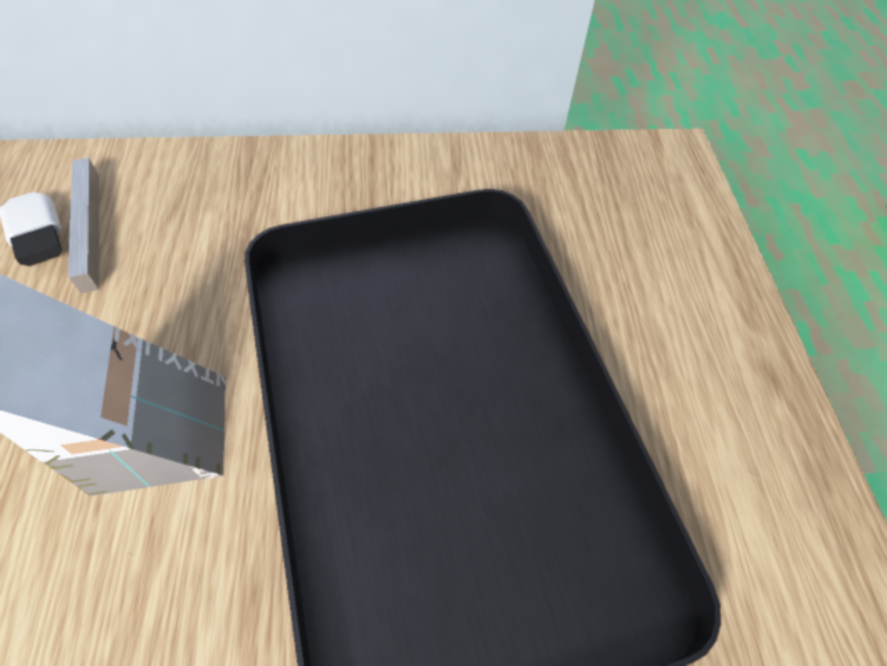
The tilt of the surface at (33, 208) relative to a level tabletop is 0 degrees.
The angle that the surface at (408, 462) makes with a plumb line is 90 degrees.
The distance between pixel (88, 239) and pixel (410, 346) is 6.9 inches.
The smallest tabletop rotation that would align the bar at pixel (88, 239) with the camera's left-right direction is 73 degrees.
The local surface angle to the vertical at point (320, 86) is 0 degrees.
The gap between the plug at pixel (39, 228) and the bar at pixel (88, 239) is 0.3 inches.
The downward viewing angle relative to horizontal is 56 degrees.
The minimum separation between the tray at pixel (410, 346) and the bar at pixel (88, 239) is 3.0 inches.
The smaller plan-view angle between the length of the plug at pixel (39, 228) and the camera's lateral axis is 60 degrees.
